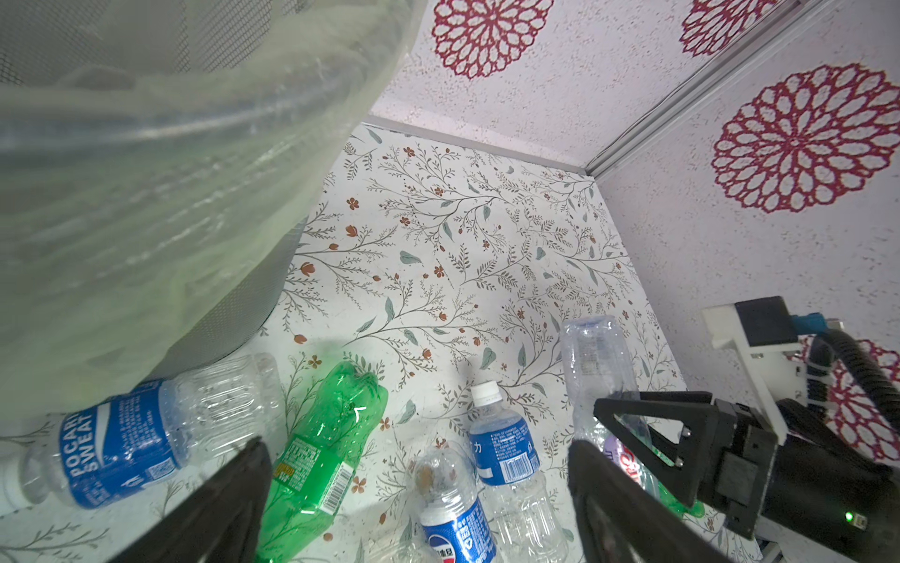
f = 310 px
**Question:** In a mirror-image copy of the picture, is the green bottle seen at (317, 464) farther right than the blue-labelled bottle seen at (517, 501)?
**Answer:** yes

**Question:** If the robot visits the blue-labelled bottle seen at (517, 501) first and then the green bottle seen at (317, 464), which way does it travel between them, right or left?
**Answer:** left

